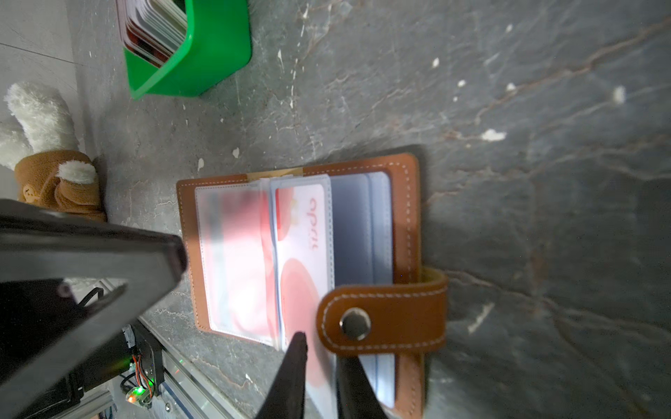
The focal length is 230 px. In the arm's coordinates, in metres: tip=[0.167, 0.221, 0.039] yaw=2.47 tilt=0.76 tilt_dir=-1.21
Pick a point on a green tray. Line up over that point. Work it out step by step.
Green tray: pixel (214, 51)
Spot straight below the gripper: (355, 313)
Offset right in the image ≈ -0.069 m
Offset up in the image ≈ 0.125 m
Image right, in the arm's axes = (cos(yaw), sin(yaw)) = (cos(2.47), sin(2.47)) = (-0.783, 0.622)
Image up, in the arm's axes = (-sin(yaw), cos(yaw)) = (-0.622, -0.783)
Move = offset right × image right + offset up × image up = -0.069 × (-0.783, 0.622) + 0.125 × (-0.622, -0.783) = (-0.024, -0.141) m
Target = tip + move = (0.167, 0.221) + (-0.024, -0.141) = (0.143, 0.080) m
Length of the move = √((-0.024)² + (-0.141)²) = 0.143 m
Lined up to begin with (within 0.02 m)? 0.143 ≥ 0.02, so no
